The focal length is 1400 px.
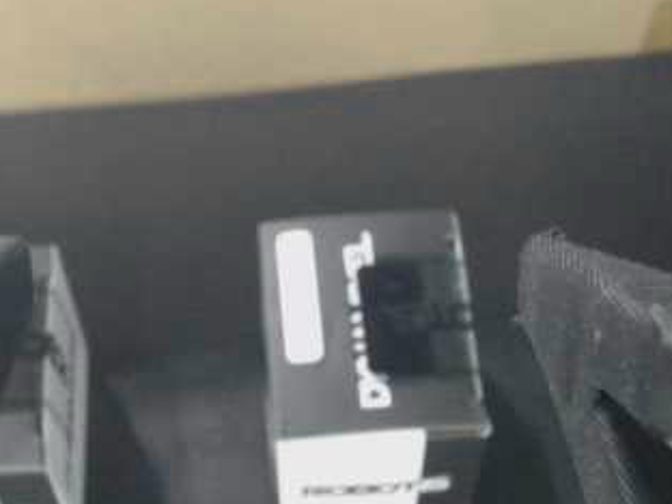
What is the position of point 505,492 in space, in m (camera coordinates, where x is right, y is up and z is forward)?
(0.042, -0.060, 0.353)

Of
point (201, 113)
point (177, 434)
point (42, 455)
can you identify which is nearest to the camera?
point (42, 455)

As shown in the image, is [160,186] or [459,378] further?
[160,186]

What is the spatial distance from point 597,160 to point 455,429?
0.431 feet

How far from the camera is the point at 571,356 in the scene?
0.493 feet

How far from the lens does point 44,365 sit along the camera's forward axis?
0.314m

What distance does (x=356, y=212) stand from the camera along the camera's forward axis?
1.309 ft

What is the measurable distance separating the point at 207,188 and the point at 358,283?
9.4cm

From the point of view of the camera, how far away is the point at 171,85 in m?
0.417

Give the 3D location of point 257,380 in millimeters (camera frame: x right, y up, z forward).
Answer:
(-21, -34, 369)

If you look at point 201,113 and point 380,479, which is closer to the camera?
point 380,479

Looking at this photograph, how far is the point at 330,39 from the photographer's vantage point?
16.05 inches

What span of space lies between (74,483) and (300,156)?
12.3 centimetres

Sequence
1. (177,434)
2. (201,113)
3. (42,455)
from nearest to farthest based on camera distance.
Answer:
1. (42,455)
2. (177,434)
3. (201,113)

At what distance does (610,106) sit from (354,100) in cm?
7.6

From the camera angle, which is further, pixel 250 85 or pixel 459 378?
pixel 250 85

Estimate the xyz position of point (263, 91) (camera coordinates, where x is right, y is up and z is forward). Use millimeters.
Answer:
(-22, 49, 424)

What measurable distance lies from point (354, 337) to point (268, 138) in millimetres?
114

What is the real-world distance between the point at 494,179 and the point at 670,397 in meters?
0.289

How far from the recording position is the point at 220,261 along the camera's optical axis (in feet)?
1.277

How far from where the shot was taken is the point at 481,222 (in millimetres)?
396

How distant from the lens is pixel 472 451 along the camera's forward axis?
12.36 inches

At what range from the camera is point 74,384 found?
348 millimetres
